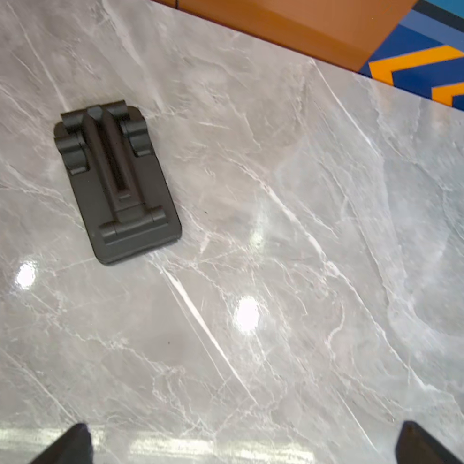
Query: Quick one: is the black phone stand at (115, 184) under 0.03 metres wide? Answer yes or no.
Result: No.
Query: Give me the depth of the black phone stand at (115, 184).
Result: 0.234 metres.
